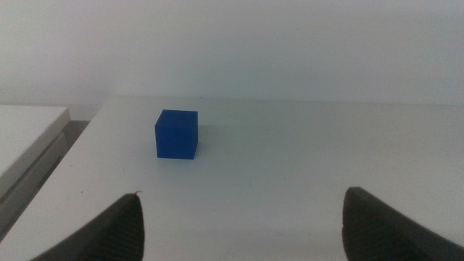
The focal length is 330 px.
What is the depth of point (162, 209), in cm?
36.9
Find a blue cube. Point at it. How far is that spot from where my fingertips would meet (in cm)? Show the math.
Where the fingertips would meet: pixel (245, 210), depth: about 11.9 cm
Blue cube: pixel (176, 126), depth: about 43.2 cm
Ahead = object depth - fingertip depth = 43.2 - 11.9 = 31.3 cm
Right of the fingertips: about -8.2 cm
Down from the fingertips: about -3.6 cm
Straight-line distance = sqrt(ahead^2 + right^2 + down^2) = sqrt(31.3^2 + (-8.2)^2 + (-3.6)^2) = 32.6 cm
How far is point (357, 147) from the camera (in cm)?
49.8
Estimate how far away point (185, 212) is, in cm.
36.7
